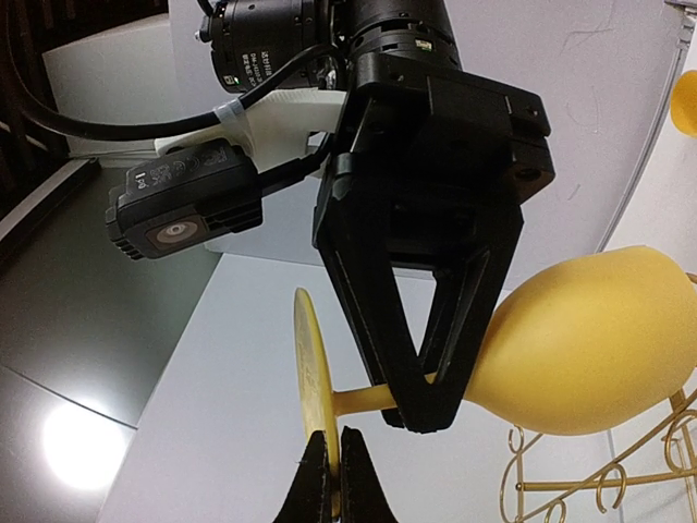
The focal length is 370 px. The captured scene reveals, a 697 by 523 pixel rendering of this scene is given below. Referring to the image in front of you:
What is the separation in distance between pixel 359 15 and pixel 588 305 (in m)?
0.15

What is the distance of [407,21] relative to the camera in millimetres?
134

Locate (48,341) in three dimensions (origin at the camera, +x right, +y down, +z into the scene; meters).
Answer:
(-0.763, 0.229, 0.750)

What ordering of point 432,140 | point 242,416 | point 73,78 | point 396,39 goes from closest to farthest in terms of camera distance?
point 432,140 < point 396,39 < point 242,416 < point 73,78

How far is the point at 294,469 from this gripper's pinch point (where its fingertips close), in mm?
556

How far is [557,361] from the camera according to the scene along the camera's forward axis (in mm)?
94

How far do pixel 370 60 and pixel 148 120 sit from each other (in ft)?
4.85

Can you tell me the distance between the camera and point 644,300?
0.272 ft

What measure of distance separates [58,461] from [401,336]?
84.0 cm

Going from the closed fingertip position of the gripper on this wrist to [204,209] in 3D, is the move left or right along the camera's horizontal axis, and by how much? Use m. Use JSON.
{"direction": "left", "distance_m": 0.043}

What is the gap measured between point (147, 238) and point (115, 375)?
2.586 feet

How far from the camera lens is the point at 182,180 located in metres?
0.11

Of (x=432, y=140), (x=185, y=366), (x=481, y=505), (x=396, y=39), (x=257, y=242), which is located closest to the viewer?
(x=432, y=140)

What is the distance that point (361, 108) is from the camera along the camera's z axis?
4.09 inches

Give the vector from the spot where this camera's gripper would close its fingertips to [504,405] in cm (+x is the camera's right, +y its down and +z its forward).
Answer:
(5.7, -0.1, 1.9)

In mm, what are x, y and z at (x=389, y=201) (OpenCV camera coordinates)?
(15, -16, 111)

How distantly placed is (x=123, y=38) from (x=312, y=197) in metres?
1.06

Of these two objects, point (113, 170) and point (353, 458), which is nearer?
point (353, 458)

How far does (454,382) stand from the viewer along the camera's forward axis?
4.34 inches

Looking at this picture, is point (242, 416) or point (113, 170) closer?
point (242, 416)

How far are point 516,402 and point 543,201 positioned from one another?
0.72m

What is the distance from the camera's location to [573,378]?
9.0 centimetres

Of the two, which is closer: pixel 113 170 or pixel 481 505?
pixel 481 505

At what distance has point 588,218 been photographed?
2.305ft

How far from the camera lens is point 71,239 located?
105.1 centimetres

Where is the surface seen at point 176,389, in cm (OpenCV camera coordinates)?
(-32.0, 26.7, 65.3)

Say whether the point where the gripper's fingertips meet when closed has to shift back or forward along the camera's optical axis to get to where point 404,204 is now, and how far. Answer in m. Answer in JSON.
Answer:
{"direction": "forward", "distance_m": 0.021}
